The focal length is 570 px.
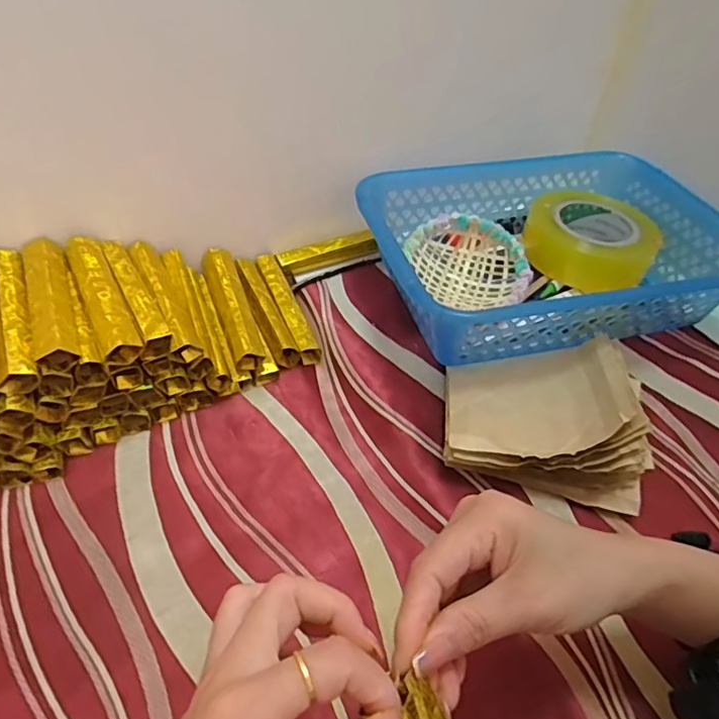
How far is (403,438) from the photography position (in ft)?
1.469

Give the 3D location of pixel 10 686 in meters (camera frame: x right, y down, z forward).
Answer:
(-0.203, 0.190, 0.331)

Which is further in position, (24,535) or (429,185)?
(429,185)

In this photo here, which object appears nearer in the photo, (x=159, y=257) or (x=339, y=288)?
(x=159, y=257)

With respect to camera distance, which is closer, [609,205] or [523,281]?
[523,281]

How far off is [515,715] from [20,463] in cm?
37.0

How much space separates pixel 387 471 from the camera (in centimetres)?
43.1

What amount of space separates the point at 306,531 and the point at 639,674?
0.728 ft

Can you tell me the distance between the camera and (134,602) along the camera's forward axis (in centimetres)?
36.4

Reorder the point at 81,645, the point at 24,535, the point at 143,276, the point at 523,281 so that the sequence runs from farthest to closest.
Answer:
the point at 523,281
the point at 143,276
the point at 24,535
the point at 81,645

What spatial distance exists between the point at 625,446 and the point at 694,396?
0.523 ft

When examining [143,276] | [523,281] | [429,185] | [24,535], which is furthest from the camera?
[429,185]

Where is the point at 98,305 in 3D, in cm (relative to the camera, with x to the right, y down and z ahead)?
(-19.3, -4.0, 41.9)

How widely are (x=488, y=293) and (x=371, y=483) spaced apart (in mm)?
234

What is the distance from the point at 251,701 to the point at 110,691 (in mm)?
198

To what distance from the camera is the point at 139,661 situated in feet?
1.114

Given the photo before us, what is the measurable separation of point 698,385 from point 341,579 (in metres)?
0.354

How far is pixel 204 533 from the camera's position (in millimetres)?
396

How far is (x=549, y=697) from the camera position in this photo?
32.6cm

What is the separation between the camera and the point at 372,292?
0.571m

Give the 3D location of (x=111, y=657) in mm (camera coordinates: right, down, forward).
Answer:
(-149, 179, 341)

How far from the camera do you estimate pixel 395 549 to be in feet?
1.303

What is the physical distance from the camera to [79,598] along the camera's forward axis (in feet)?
1.200
